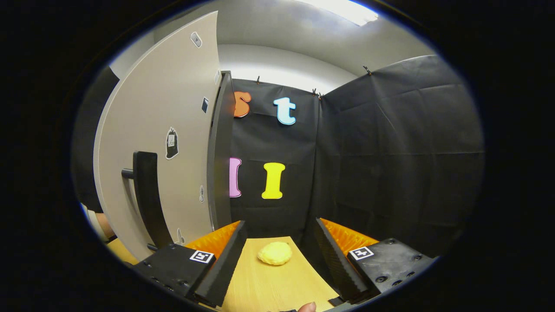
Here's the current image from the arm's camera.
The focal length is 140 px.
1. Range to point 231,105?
Along the camera's viewing axis, point 231,105 is 53.3cm out.
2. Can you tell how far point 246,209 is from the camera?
In camera coordinates, point 246,209 has a depth of 88.0cm.
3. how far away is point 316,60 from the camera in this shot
The depth of point 316,60 is 118.5cm.
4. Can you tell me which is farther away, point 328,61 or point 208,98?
Out of point 328,61 and point 208,98, the one further from the camera is point 328,61.
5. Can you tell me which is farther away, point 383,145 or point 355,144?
Measured from the camera, the farther of point 383,145 and point 355,144 is point 355,144.
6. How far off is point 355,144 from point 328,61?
In the real scene, point 328,61 and point 355,144 are separated by 145.8cm, point to point.
